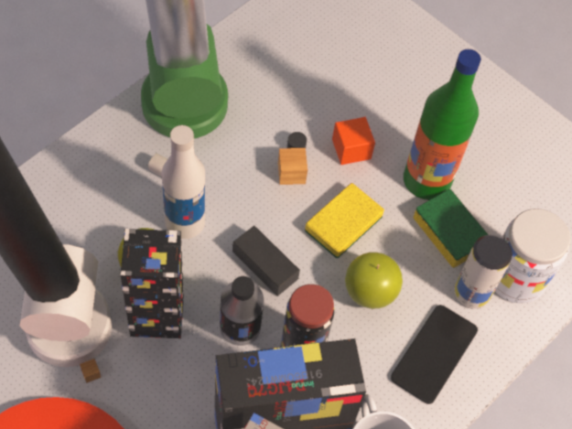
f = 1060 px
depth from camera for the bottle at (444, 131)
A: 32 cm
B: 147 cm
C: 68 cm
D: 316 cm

B

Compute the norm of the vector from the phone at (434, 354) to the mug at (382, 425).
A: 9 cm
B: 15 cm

B

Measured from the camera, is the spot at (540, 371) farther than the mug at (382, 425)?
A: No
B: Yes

B

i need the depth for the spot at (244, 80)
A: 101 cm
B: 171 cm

B

